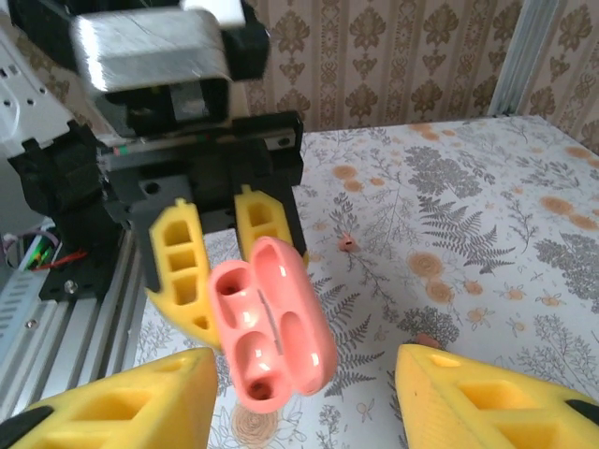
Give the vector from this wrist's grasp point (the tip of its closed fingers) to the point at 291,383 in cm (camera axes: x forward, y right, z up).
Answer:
(3.5, -0.5, -2.1)

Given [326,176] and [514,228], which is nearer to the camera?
[514,228]

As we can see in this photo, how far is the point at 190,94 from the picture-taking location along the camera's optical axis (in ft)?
0.39

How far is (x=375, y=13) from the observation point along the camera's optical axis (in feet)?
2.14

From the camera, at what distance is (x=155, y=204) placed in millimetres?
154

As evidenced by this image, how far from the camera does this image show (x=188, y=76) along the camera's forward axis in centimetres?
10.9

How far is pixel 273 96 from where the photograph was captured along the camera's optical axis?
0.72 metres

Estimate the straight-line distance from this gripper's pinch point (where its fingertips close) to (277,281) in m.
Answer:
0.05

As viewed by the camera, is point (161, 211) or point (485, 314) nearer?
point (161, 211)

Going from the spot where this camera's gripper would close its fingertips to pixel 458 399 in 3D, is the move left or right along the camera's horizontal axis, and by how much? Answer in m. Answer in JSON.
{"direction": "right", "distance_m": 0.026}

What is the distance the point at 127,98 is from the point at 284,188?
78mm

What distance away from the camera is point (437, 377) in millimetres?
72

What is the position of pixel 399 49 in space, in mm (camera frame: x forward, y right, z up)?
(698, 186, 337)

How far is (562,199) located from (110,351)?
0.61 metres

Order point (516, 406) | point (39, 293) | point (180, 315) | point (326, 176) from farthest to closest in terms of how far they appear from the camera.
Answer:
point (326, 176) > point (39, 293) > point (180, 315) > point (516, 406)

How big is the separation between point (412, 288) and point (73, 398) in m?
0.38

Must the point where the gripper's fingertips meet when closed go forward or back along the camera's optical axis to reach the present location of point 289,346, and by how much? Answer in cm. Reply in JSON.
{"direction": "forward", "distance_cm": 3.8}

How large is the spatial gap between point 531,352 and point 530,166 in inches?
14.03

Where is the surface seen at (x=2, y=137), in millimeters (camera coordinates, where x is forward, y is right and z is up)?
(338, -281, 82)

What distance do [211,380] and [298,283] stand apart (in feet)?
0.16

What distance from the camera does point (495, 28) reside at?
0.70m

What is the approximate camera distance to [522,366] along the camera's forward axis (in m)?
0.33

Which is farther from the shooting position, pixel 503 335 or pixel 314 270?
pixel 314 270

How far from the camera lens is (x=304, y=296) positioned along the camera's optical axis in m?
0.13

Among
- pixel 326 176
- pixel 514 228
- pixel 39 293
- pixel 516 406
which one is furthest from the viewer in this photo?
pixel 326 176

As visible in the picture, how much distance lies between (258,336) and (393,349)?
249 millimetres

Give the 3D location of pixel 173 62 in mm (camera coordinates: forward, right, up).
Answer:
(108, -38, 48)
